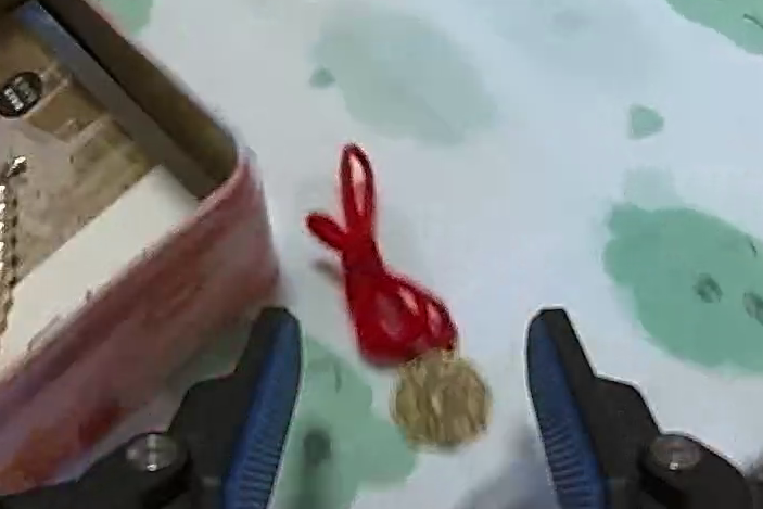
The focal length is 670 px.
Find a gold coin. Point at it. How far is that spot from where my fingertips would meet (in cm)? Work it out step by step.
Where the fingertips would meet: at (408, 341), depth ≈ 12.9 cm
Gold coin: at (437, 399), depth ≈ 14.7 cm
Forward = object depth − fingertip depth = 14.7 − 12.9 = 1.8 cm
Right of the fingertips ≈ 0.7 cm
Down from the fingertips ≈ 1.9 cm
Total distance = √(forward² + right² + down²) = √(1.8² + 0.7² + 1.9²) = 2.7 cm
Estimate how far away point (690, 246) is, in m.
0.167
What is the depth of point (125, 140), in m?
0.187
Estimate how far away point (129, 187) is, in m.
0.179
